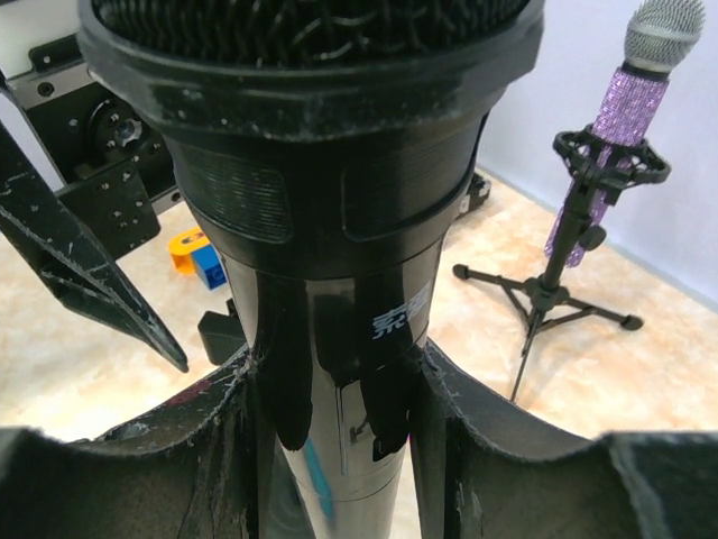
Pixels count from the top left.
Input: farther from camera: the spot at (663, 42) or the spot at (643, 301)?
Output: spot at (643, 301)
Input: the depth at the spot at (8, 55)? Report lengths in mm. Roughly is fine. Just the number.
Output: 180
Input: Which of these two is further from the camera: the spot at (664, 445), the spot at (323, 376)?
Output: spot at (323, 376)
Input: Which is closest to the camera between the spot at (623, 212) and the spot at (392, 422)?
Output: spot at (392, 422)
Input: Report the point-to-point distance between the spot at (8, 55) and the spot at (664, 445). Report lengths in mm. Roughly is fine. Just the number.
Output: 230
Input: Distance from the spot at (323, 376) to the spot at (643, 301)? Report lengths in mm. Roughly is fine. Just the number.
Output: 542
